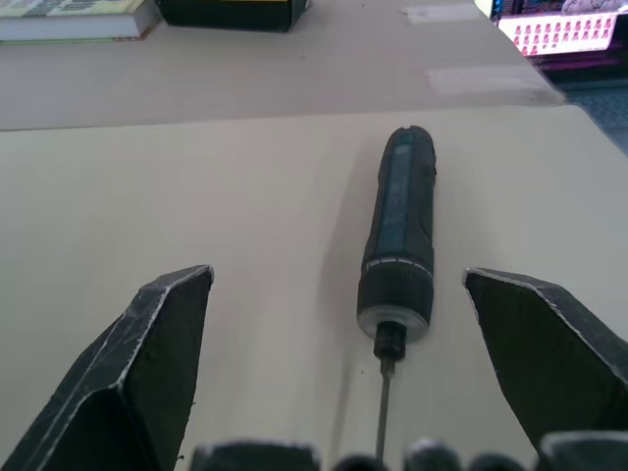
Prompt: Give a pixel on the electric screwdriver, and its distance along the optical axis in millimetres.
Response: <399, 236>, 202mm

